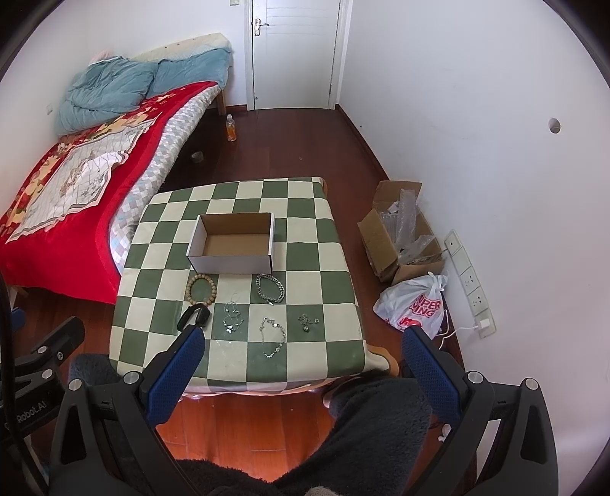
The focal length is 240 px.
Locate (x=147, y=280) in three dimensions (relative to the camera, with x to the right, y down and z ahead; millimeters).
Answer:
(-375, 50, 475)

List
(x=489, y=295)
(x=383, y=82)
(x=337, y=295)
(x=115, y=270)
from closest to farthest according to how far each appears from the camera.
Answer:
(x=337, y=295) → (x=115, y=270) → (x=489, y=295) → (x=383, y=82)

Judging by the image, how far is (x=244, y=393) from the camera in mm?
425

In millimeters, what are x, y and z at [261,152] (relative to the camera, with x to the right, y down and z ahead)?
(-301, -769, 1560)

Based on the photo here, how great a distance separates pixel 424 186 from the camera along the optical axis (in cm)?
98.6

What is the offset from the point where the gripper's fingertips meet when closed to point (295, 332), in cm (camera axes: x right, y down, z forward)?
(-1.7, 10.4, 31.0)

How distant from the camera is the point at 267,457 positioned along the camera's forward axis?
1.935 ft

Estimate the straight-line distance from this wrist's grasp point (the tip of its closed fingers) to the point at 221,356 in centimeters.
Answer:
34.6

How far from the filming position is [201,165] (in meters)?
1.46

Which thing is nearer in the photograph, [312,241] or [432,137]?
[312,241]

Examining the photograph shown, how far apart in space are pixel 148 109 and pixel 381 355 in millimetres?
1898

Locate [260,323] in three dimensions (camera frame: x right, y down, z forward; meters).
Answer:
(-0.083, 0.125, 0.445)

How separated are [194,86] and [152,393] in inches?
79.78

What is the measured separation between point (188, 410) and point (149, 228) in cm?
64.6

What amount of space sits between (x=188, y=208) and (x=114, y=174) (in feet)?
1.42

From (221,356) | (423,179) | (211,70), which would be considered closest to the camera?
(221,356)

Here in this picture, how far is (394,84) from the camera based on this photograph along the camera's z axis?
40.42 inches

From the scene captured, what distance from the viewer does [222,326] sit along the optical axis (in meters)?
0.43

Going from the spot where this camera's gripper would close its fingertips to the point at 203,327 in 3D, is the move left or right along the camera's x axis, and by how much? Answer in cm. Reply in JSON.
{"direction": "left", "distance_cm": 20.1}

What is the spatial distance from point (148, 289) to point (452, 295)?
1.05m

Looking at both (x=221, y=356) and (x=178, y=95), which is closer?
(x=221, y=356)

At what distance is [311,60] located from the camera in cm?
166.7

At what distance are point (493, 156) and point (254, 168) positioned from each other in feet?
4.42

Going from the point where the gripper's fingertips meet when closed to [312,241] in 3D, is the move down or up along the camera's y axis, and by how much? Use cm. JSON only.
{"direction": "up", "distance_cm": 8.0}

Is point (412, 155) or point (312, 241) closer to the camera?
point (312, 241)

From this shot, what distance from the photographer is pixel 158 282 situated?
475 mm

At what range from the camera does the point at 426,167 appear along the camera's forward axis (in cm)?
94.5
